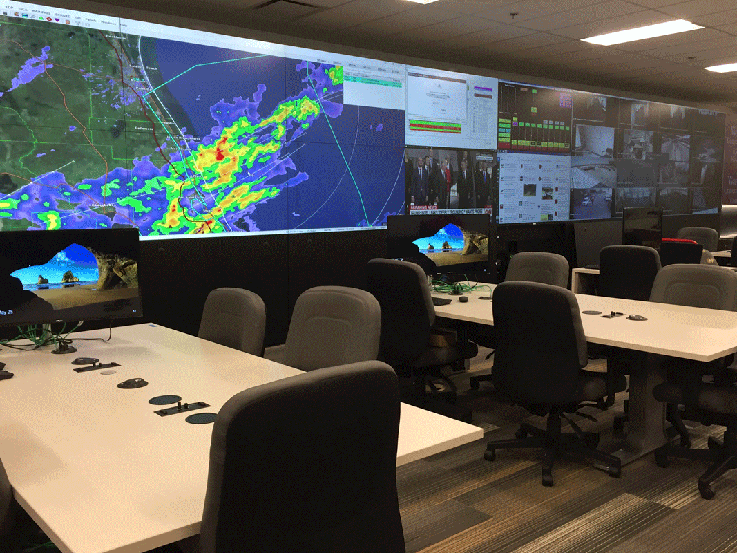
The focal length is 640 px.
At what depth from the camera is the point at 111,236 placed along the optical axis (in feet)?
9.46

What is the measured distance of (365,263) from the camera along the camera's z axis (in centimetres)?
608

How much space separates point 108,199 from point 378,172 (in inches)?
99.5

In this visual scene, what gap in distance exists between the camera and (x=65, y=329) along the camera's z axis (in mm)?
3198

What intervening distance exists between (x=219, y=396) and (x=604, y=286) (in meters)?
4.00

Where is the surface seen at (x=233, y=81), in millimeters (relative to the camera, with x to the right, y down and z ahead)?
(-1073, -1549, 5091)

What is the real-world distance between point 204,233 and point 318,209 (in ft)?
3.63

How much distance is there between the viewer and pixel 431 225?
14.6 ft

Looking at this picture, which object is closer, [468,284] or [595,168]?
[468,284]

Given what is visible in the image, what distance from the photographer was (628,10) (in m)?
5.40

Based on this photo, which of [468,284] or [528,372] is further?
[468,284]

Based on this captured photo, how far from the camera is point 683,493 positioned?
3.05 meters

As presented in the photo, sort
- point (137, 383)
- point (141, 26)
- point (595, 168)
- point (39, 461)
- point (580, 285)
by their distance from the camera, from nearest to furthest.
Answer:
point (39, 461) < point (137, 383) < point (141, 26) < point (580, 285) < point (595, 168)

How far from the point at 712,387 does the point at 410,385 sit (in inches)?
78.9

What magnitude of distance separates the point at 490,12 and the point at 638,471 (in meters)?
3.90

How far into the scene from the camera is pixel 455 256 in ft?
15.0

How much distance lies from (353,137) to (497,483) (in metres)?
3.60

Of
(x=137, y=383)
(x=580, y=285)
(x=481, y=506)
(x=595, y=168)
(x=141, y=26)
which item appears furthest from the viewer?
(x=595, y=168)

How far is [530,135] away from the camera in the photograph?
735 centimetres

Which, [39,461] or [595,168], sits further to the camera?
[595,168]

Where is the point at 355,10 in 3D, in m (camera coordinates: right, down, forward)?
(-0.11, -2.24, 5.41)

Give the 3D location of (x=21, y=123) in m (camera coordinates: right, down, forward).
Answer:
(-2.24, -0.99, 4.11)

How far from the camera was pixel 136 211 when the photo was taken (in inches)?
182
